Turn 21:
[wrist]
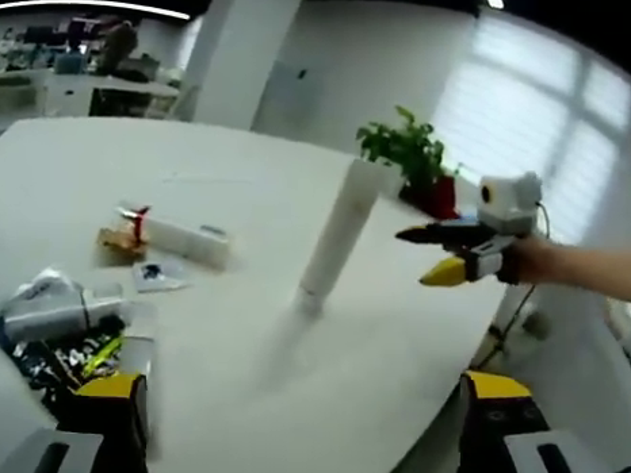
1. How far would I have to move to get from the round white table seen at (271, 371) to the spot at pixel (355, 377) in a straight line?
Approx. 9 centimeters
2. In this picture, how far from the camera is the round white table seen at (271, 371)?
Approx. 25 centimeters
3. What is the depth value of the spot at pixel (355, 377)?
Approx. 27 centimeters
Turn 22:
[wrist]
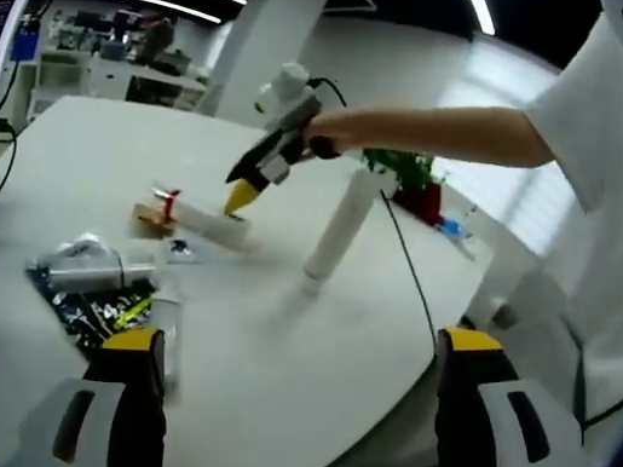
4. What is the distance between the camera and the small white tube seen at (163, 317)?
Approx. 19 centimeters
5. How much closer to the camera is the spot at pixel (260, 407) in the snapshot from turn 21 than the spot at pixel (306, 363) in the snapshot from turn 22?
5 centimeters
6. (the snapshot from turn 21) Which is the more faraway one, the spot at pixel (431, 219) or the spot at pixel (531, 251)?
The spot at pixel (431, 219)
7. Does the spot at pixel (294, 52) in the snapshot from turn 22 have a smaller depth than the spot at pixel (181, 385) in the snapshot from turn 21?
Nope
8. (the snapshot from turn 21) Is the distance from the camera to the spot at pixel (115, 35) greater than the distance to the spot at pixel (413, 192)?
Yep
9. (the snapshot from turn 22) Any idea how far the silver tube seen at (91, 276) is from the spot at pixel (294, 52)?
Approx. 327 centimeters
